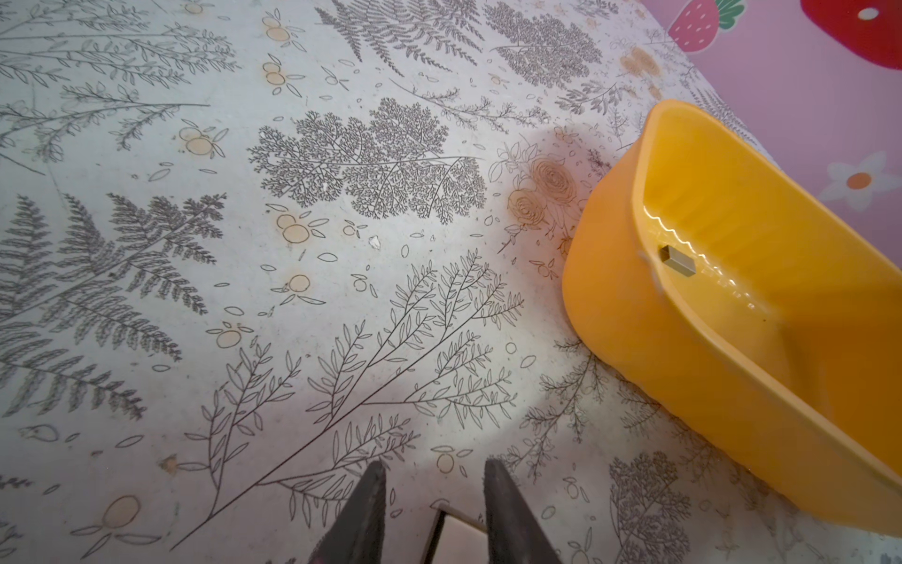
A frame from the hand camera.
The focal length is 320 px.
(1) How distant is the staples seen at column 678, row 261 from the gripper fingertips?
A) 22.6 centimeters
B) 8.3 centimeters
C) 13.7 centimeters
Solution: A)
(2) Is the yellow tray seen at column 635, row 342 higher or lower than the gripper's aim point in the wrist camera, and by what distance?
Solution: 0.5 centimeters up
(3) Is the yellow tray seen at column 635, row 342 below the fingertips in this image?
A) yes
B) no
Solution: B)
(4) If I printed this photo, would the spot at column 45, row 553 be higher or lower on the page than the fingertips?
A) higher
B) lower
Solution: B)
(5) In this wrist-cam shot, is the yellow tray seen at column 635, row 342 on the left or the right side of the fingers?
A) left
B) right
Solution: B)
